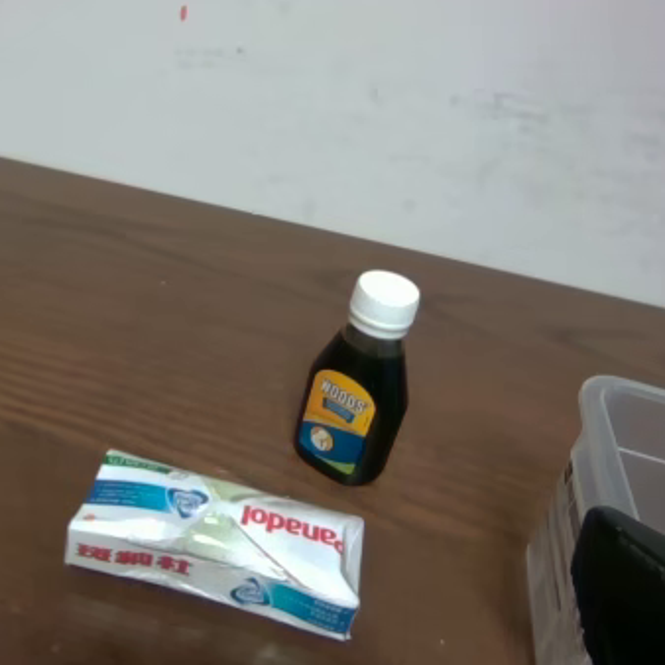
Q1. With the gripper held still, toward which side of the image should the white cap located at [380, 309] be moved to come in line with it?
(A) left (B) right
A1. A

Q2. Which direction, right or left, takes the gripper farther from the small dark bottle?
(A) left (B) right
A2. A

